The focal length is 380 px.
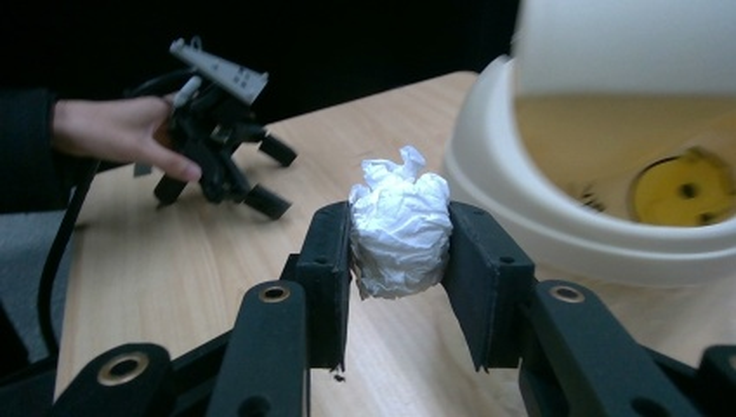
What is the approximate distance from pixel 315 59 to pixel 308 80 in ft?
0.20

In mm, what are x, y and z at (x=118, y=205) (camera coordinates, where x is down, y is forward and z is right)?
(-2, 404, -268)

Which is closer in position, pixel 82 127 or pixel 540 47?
pixel 540 47

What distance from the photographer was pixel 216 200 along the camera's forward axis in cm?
32.1

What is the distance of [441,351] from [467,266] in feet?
0.62

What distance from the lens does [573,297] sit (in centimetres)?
6.8

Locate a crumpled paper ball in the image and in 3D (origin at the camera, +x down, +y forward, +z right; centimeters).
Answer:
(400, 223), at (0.4, 9.2, 0.8)

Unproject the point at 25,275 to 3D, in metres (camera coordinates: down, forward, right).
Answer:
(0.217, 1.210, -1.105)

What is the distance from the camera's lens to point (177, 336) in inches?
10.75

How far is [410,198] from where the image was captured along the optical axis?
0.306 ft

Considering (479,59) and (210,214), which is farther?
(479,59)

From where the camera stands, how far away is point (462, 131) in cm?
17.0

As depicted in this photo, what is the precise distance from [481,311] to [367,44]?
1.20 m

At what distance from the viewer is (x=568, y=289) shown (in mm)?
70

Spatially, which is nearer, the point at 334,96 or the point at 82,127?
the point at 82,127

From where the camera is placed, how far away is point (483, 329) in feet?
0.25

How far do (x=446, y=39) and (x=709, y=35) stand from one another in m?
1.39

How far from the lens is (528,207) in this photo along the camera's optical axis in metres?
0.14
